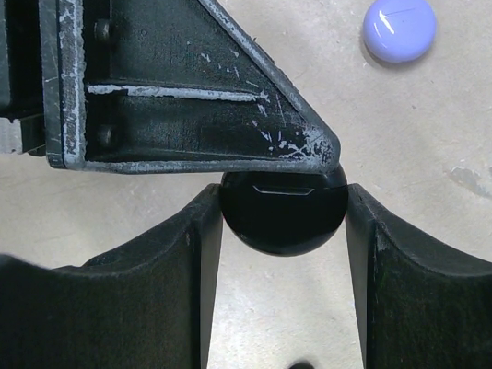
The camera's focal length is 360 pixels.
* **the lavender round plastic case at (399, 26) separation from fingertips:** 0.16 m
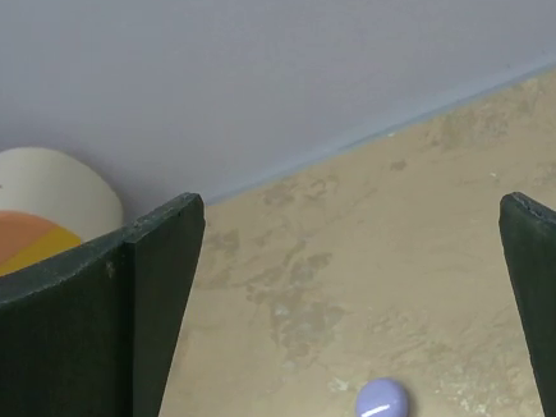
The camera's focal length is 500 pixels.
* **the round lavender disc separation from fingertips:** 0.36 m
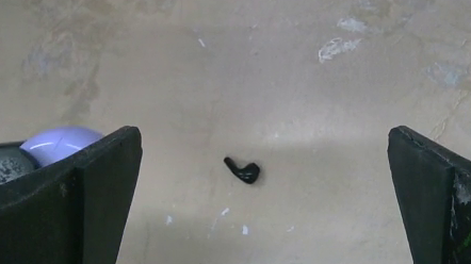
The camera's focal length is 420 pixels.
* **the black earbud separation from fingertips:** 0.17 m
